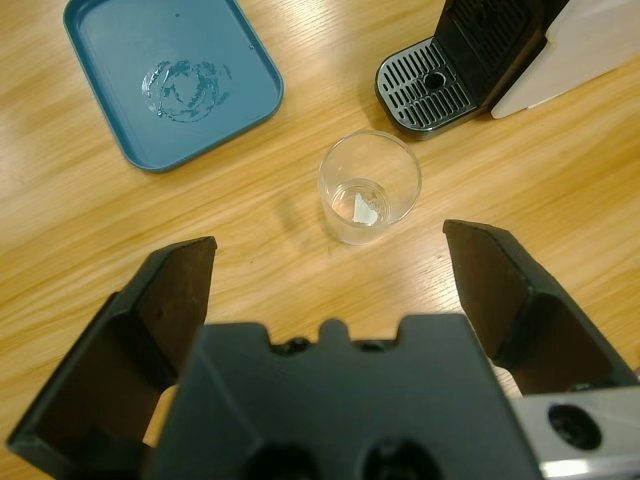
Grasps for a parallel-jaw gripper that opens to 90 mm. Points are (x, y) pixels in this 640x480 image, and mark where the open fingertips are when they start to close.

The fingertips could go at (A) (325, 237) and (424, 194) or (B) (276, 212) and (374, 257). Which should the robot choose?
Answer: A

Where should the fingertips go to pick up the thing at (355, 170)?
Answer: [[311, 169], [419, 210]]

